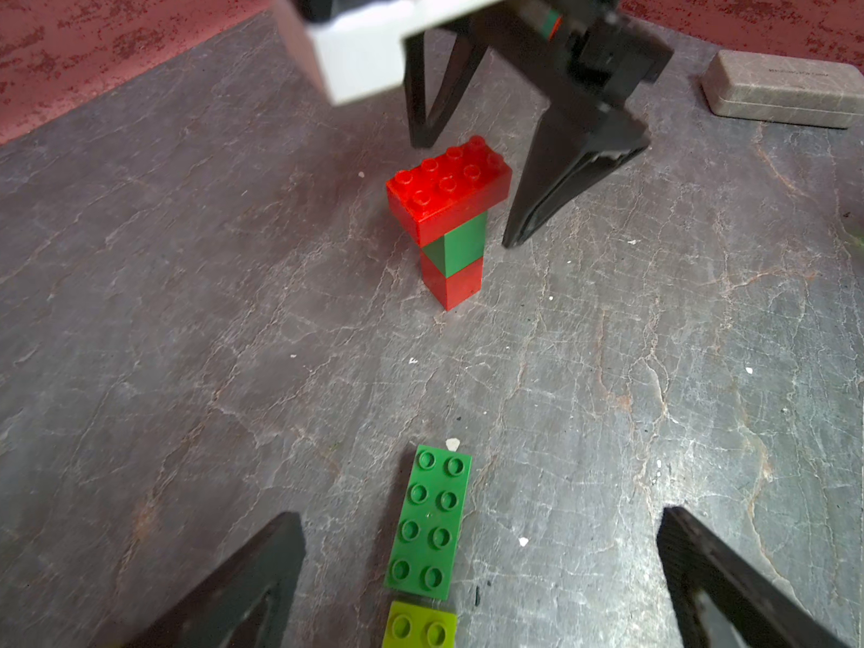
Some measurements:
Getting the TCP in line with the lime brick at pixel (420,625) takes 3 cm to the left and 10 cm down.
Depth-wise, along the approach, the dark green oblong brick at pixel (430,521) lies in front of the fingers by 6 cm.
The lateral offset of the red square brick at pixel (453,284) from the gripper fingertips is 2 cm to the left.
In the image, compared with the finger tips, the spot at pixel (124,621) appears lower.
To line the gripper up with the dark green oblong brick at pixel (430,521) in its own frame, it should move 3 cm to the left and 8 cm down.
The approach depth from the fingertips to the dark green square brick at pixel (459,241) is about 15 cm.
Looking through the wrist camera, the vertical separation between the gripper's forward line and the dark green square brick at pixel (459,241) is 3 cm up.
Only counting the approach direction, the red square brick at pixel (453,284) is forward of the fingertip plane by 17 cm.
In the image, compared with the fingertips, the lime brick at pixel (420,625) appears lower.
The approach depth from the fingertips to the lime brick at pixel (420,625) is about 3 cm.
